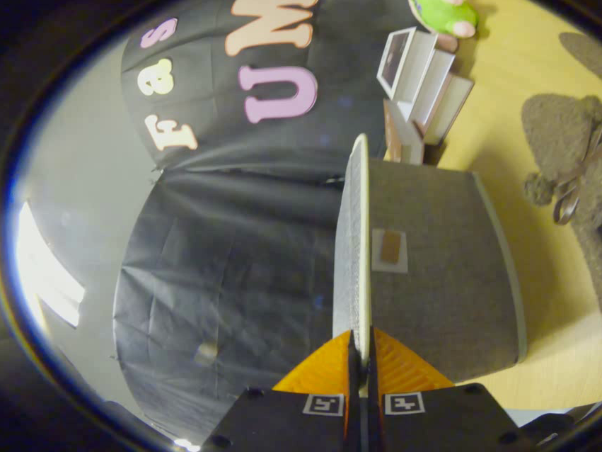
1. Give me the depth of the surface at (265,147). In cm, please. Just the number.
105
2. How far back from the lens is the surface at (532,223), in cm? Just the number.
14
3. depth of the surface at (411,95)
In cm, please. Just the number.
29
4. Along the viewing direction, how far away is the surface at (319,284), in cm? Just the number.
87
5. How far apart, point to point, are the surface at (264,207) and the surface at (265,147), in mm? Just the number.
324
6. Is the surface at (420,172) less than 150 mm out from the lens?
no
